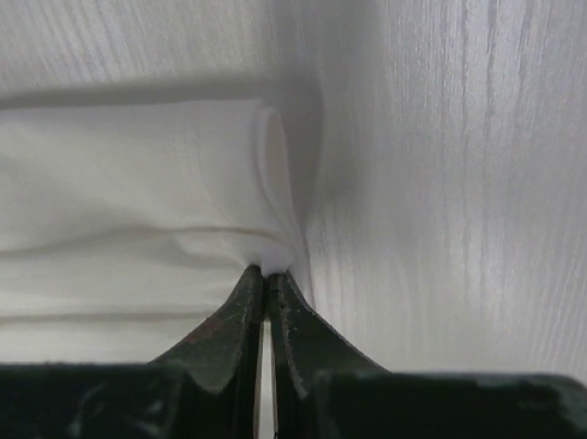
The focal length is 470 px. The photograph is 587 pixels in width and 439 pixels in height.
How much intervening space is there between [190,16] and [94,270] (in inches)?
3.91

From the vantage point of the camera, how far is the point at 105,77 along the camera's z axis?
0.124 metres

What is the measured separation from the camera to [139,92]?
0.125 meters

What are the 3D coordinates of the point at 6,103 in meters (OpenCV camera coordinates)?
(-0.083, -0.034, 0.133)

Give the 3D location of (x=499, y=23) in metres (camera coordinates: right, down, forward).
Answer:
(0.046, -0.044, 0.104)

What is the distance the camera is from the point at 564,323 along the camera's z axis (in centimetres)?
16.1

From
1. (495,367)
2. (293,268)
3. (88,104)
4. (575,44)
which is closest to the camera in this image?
(575,44)

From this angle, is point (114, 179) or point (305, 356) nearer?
point (305, 356)

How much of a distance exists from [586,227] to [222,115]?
0.108m

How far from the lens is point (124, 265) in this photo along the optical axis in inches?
6.46

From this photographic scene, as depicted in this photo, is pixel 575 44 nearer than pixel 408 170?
Yes

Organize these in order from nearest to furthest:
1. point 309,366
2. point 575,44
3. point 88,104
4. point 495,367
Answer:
point 309,366 → point 575,44 → point 88,104 → point 495,367

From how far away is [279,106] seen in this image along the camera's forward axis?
12.3cm

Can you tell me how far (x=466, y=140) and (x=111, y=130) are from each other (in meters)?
0.097

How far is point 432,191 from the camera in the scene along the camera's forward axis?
0.134 meters

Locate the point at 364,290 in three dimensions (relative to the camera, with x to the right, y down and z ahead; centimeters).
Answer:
(2.4, 2.5, 16.3)

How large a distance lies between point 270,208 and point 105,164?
5.1 cm

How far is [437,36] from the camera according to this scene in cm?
10.7

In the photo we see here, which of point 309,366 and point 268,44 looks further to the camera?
point 268,44

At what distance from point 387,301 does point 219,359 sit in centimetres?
9.9

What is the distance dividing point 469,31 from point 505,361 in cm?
12.7

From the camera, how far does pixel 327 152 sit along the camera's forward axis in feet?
0.428

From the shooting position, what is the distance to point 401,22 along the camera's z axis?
10.6 cm
